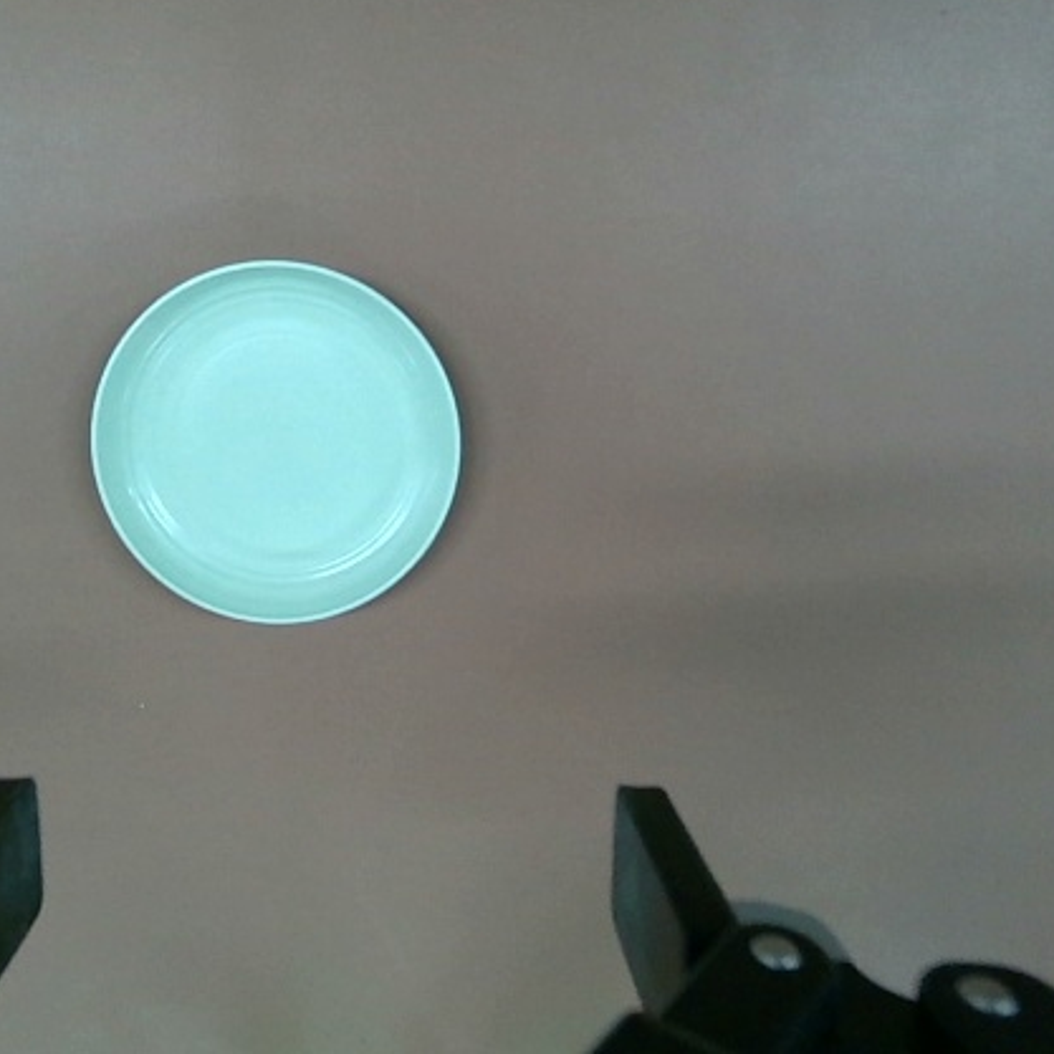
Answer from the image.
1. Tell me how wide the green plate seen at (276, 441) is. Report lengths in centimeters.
20.0 cm wide.
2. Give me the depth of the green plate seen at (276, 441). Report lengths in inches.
21.5 in.
